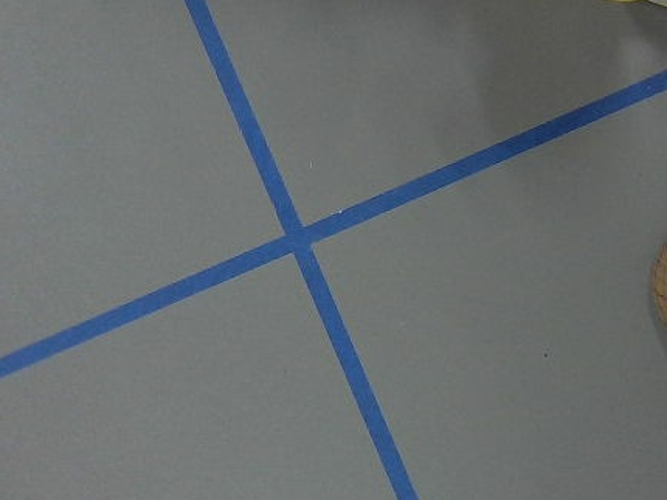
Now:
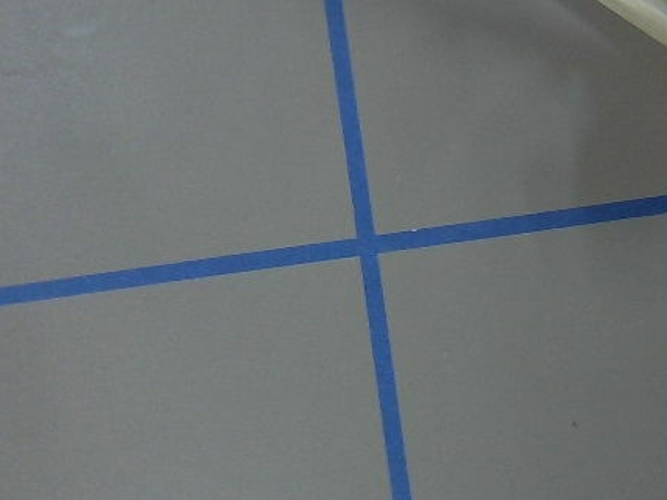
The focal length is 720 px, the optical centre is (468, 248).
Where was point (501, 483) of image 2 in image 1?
[493, 430]
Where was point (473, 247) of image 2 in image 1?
[403, 211]
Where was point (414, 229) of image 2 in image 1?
[339, 209]
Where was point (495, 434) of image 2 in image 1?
[474, 385]
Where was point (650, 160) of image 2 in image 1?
[551, 79]
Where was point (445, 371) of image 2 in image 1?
[409, 340]
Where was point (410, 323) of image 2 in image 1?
[361, 303]
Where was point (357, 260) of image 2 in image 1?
[292, 256]
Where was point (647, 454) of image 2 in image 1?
[624, 362]
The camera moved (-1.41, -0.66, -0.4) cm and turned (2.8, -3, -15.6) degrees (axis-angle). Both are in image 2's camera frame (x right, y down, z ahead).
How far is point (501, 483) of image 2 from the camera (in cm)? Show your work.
In image 1: (493, 430)
Lens distortion: small
With the camera's turn undone = (493, 430) rotated by (-2.8, 3, 15.6) degrees = (475, 473)
Shift in x = 475 - 501 = -26 px
Pixels from centre = 475 - 468 = 7 px
Depth = (focal length · move right - pixels from centre · move ahead) / shift = (720 · (-1.41) - 7 · (-0.4)) / (-26) = (-1015.2 - (-2.8)) / (-26) = -1012.4 / (-26) = 38.9 cm
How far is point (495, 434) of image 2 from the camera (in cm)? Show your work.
In image 1: (474, 385)
Lens distortion: small
With the camera's turn undone = (474, 385) rotated by (-2.8, 3, 15.6) degrees = (469, 423)
Shift in x = 469 - 495 = -26 px
Pixels from centre = 469 - 468 = 1 px
Depth = (focal length · move right - pixels from centre · move ahead) / shift = (720 · (-1.41) - 1 · (-0.4)) / (-26) = (-1015.2 - (-0.4)) / (-26) = -1014.8 / (-26) = 39.0 cm
